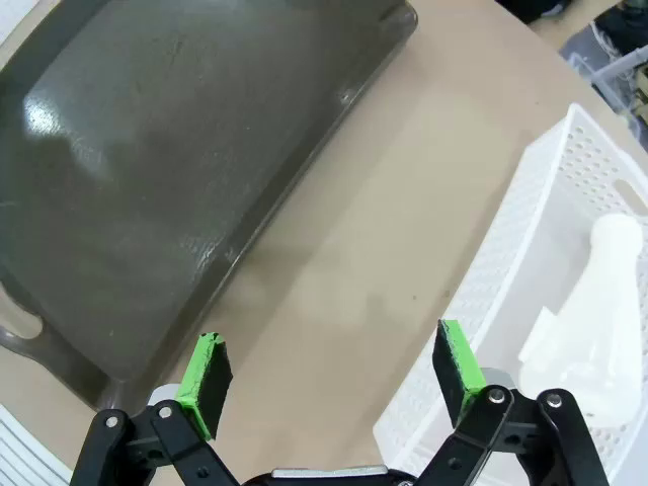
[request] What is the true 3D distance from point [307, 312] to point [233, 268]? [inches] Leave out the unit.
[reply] 2.3
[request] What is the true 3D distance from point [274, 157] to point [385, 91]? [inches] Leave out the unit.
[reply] 4.1
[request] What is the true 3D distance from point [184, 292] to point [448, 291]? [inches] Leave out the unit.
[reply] 7.5
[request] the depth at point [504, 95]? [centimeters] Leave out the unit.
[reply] 29.1
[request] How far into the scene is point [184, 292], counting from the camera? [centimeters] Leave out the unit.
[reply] 24.0
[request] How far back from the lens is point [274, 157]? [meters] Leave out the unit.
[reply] 0.255
